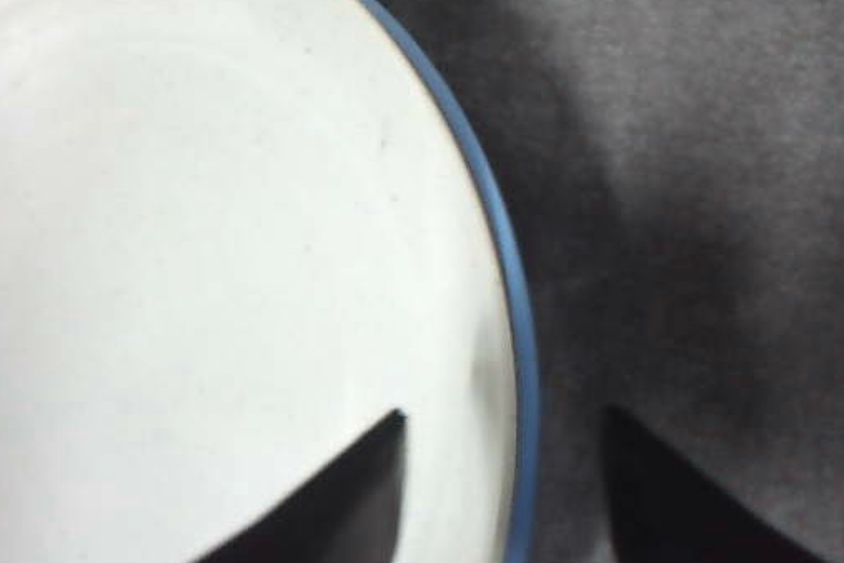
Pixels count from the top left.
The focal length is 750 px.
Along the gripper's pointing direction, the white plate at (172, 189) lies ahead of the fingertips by 6.0 centimetres.
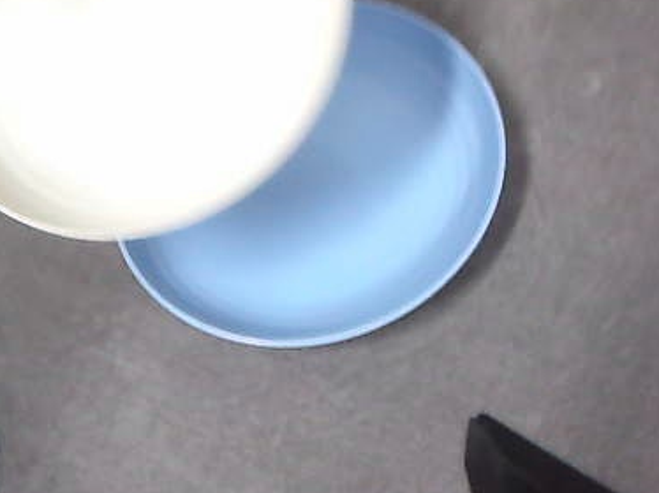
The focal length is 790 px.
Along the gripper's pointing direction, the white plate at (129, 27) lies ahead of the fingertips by 27.5 centimetres.
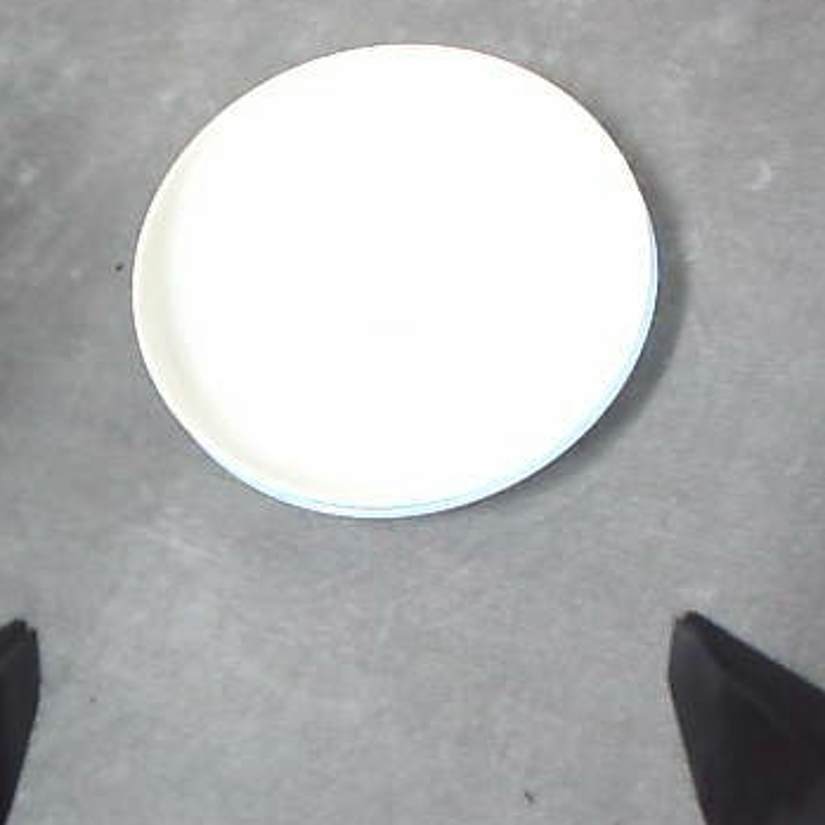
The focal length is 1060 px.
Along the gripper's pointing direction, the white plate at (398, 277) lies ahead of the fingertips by 32.7 centimetres.
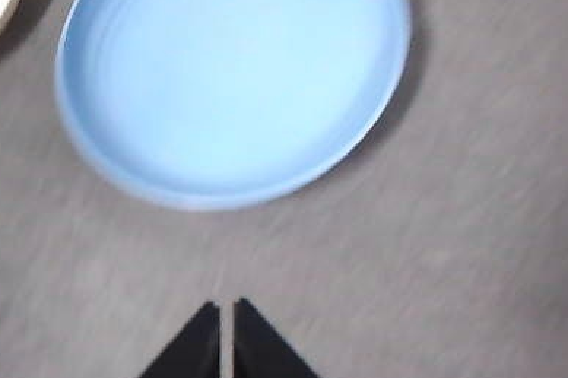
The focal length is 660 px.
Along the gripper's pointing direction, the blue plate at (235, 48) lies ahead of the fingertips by 28.3 centimetres.
